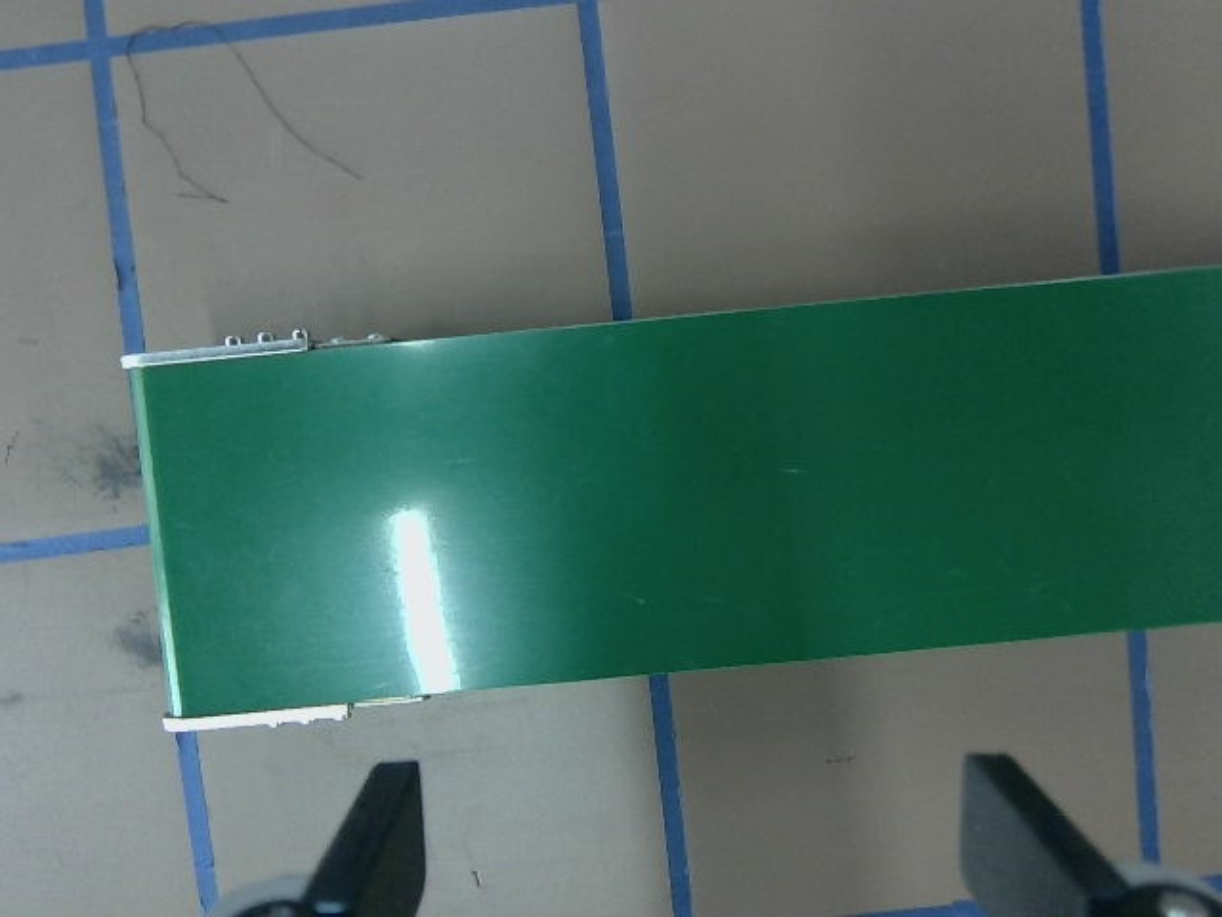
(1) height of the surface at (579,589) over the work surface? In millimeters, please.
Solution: Roughly 67 mm
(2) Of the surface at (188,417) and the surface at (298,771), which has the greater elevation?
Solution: The surface at (188,417)
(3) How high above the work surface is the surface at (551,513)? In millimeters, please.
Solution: Roughly 67 mm
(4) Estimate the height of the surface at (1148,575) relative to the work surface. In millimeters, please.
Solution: Roughly 65 mm
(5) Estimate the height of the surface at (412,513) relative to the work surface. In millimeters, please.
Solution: Roughly 67 mm
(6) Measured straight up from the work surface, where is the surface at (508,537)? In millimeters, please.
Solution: Roughly 67 mm
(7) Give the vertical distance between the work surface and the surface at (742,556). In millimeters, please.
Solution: Roughly 67 mm
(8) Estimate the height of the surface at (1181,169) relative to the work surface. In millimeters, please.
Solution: Roughly 0 mm
